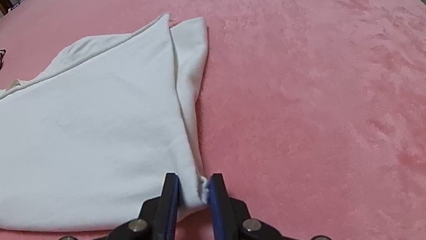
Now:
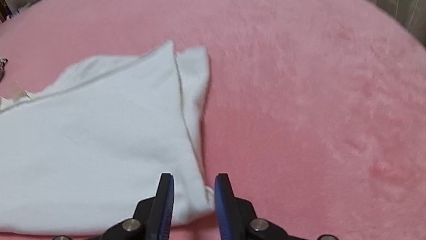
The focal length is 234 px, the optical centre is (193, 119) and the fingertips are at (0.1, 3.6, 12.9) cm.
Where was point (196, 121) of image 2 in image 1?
[191, 98]
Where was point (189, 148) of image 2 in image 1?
[182, 128]
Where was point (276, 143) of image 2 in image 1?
[287, 124]
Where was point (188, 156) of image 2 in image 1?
[180, 138]
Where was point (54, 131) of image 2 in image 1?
[43, 117]
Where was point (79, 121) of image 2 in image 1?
[67, 106]
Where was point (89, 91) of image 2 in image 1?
[79, 72]
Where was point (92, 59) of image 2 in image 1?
[84, 40]
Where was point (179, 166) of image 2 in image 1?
[172, 150]
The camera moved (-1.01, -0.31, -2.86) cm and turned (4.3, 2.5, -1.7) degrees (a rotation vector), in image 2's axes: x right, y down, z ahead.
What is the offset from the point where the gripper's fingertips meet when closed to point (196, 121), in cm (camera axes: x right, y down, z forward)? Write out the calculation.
Match in image 1: (191, 98)
Lens distortion: small
Corrected for the turn = (191, 98) rotated by (-4.3, -2.5, 1.7) degrees = (181, 115)
Shift in x = 181 - 196 = -15 px
Pixels from centre = 181 - 193 = -12 px
Depth = (focal length * move right - pixels from centre * move ahead) / shift = (234 * (-1.01) - (-12) * (-2.86)) / (-15) = (-236.34 - 34.32) / (-15) = -270.66 / (-15) = 18.0 cm
Right of the camera = (x - centre x) * depth / focal length = (196 - 193) * 18.0 / 234 = 0.2 cm
Down from the camera = (y - centre y) * depth / focal length = (121 - 119) * 18.0 / 234 = 0.2 cm
From the fingertips = (right, down, depth) - fingertips = (0.2, 0.2, 18.0) - (0.1, 3.6, 12.9) = (0.1, -3.4, 5.1) cm
Would closing now pinch that exact spot? no
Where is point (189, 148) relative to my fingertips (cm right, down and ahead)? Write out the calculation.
Match in image 1: (182, 128)
Lens distortion: small
Corrected for the turn = (182, 128) rotated by (-4.3, -2.5, 1.7) degrees = (171, 145)
Shift in x = 171 - 189 = -18 px
Pixels from centre = 171 - 193 = -22 px
Depth = (focal length * move right - pixels from centre * move ahead) / shift = (234 * (-1.01) - (-22) * (-2.86)) / (-18) = (-236.34 - 62.92) / (-18) = -299.26 / (-18) = 16.6 cm
Right of the camera = (x - centre x) * depth / focal length = (189 - 193) * 16.6 / 234 = -0.3 cm
Down from the camera = (y - centre y) * depth / focal length = (148 - 119) * 16.6 / 234 = 2.1 cm
From the fingertips = (right, down, depth) - fingertips = (-0.3, 2.1, 16.6) - (0.1, 3.6, 12.9) = (-0.4, -1.5, 3.7) cm
Would closing now pinch that exact spot? no
